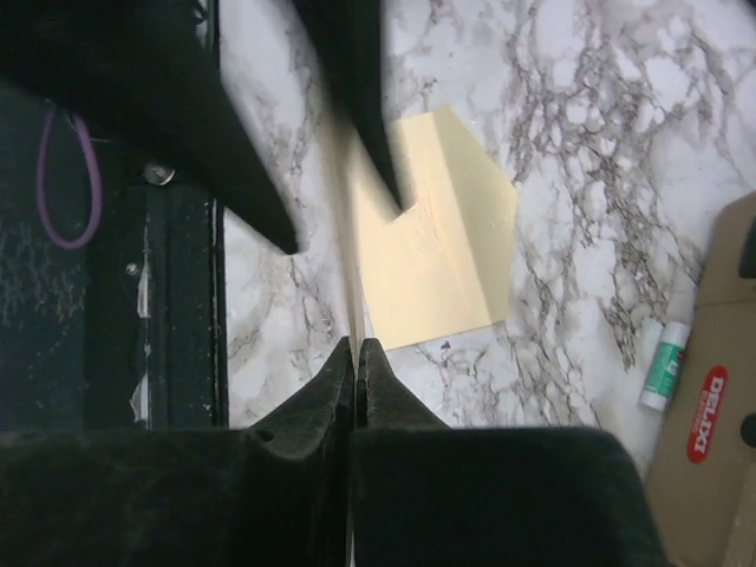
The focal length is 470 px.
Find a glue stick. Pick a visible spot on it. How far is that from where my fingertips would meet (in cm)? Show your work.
Where the fingertips would meet: pixel (363, 347), depth ~ 14.9 cm
Glue stick: pixel (665, 366), depth ~ 41.4 cm
Forward = object depth - fingertip depth = 41.4 - 14.9 = 26.5 cm
Right of the fingertips ~ 26.2 cm
Down from the fingertips ~ 5.3 cm
Total distance = sqrt(forward**2 + right**2 + down**2) = sqrt(26.5**2 + 26.2**2 + 5.3**2) = 37.6 cm
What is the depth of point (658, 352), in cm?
42.3
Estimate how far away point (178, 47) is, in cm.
10.6
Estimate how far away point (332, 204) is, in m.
0.460
